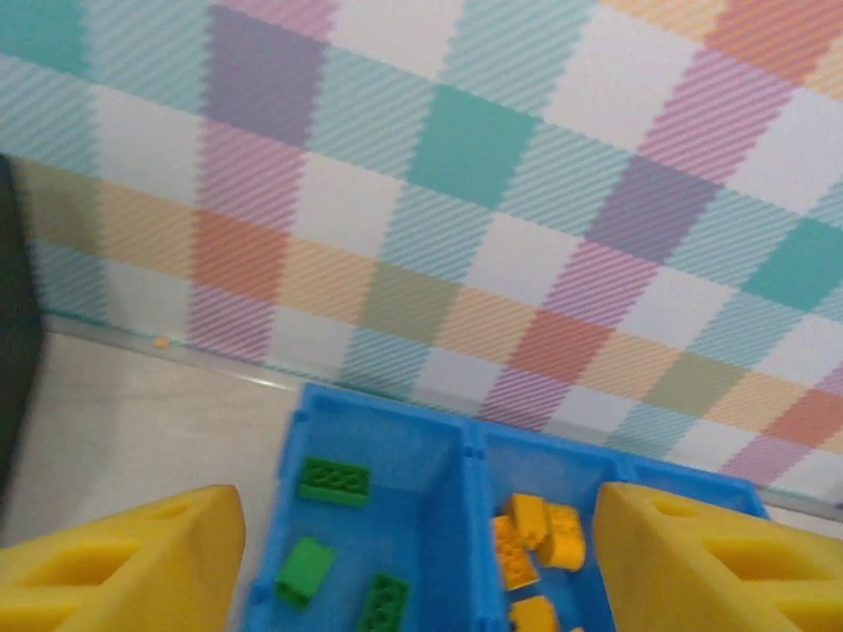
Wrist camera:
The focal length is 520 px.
forward reach from the fingertips to the small green brick seen at column 329, row 481:
11.6 in.
fingertip-to-small green brick seen at column 329, row 481 lateral offset:
Left: 3.1 in.
